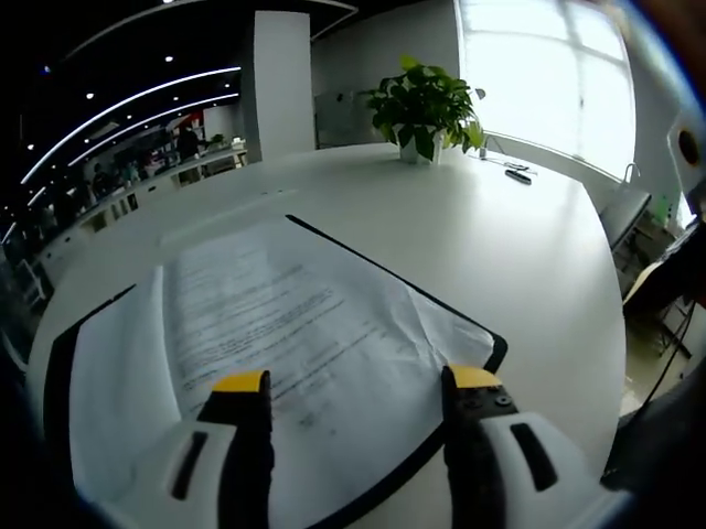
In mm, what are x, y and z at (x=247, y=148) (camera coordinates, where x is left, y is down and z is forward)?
(1410, -1511, 2508)

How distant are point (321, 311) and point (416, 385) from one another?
0.083 meters

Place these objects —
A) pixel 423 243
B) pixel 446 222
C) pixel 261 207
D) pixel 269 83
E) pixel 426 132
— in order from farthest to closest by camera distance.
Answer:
1. pixel 269 83
2. pixel 426 132
3. pixel 261 207
4. pixel 446 222
5. pixel 423 243

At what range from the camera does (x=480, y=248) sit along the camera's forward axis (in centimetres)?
24.1

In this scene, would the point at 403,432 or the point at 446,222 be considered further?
the point at 446,222

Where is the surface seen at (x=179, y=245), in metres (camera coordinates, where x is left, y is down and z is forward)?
(0.274, -0.030, 0.283)

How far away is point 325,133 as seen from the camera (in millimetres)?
3067

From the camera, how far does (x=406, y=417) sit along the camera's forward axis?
95 mm

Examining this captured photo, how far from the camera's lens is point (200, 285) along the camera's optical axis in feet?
0.593

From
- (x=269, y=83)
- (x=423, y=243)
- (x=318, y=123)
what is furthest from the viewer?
(x=318, y=123)

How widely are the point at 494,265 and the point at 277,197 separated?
381 mm

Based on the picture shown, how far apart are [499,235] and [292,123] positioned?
2.819 m

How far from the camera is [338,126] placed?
284.8cm

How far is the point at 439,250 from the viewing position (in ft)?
0.787

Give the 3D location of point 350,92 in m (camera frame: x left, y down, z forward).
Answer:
(0.079, -2.276, 2.448)

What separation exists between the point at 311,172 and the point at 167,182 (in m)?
1.919

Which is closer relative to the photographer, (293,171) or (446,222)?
(446,222)

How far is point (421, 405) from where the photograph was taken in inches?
3.93

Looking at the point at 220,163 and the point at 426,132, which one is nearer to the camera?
the point at 426,132

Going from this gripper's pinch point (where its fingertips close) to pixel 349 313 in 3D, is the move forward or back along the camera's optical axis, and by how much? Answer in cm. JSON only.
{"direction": "forward", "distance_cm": 4.2}

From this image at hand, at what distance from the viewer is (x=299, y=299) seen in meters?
0.172

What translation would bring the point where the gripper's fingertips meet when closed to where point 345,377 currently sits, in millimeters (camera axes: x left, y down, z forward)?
(9, 4, 1)

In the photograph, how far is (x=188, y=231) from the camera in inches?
12.60

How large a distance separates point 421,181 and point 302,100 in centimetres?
265.6

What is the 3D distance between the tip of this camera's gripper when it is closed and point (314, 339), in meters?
0.039

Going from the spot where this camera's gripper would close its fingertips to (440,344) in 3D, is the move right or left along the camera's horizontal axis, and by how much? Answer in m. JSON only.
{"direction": "right", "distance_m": 0.048}

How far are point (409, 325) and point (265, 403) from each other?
0.100 metres
